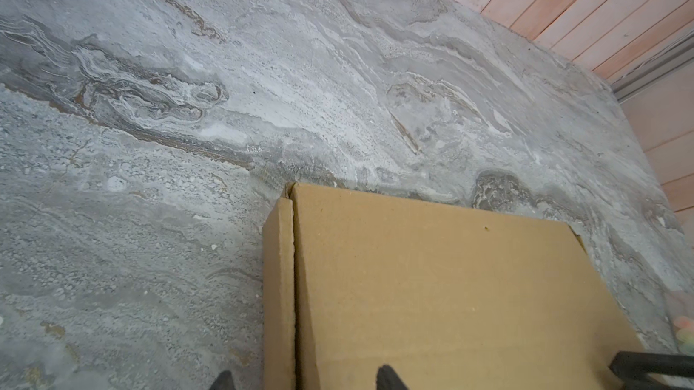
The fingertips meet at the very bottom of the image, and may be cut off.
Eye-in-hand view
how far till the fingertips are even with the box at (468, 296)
For the fingertips to be even with the box at (468, 296), the arm must advance 76 mm.
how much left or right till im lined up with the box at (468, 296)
The lateral shift required before the jaws line up with the box at (468, 296) is 103 mm to the right.
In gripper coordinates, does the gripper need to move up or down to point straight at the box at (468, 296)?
In gripper coordinates, pointing straight at the box at (468, 296) requires the gripper to move down.
